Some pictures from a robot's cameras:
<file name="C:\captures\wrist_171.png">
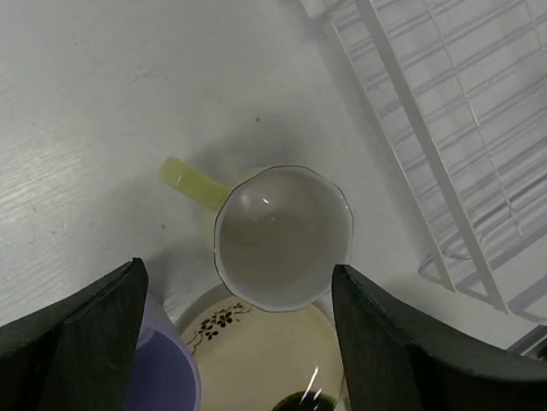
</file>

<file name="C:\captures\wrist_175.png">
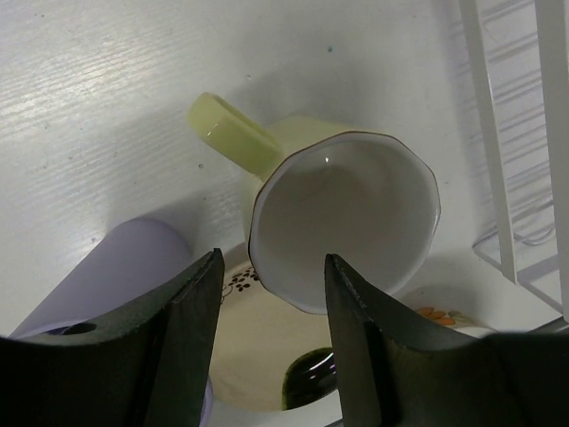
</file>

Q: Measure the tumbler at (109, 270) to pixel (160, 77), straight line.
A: 11.9 cm
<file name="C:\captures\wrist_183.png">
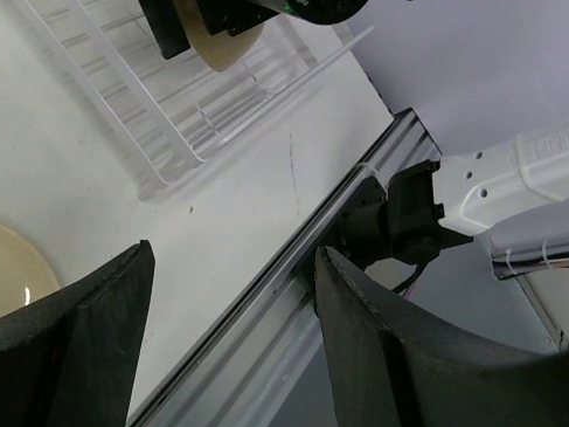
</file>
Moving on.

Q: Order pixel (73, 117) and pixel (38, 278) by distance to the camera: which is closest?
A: pixel (38, 278)
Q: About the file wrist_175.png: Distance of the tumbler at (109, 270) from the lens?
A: 17.4 cm
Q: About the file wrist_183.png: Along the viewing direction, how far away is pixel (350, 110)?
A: 63.8 cm
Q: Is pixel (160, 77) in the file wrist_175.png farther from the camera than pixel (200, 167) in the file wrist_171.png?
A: no
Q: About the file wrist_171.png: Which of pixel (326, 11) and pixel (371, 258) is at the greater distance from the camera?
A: pixel (371, 258)
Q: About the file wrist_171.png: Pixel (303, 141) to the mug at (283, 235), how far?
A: 8.2 cm
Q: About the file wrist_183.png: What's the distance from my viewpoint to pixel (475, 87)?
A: 67.5 cm
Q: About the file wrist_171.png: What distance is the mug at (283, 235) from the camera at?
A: 34.0 cm
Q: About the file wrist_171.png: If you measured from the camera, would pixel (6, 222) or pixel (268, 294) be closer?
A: pixel (268, 294)
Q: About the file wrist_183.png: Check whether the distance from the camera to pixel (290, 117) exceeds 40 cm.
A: yes
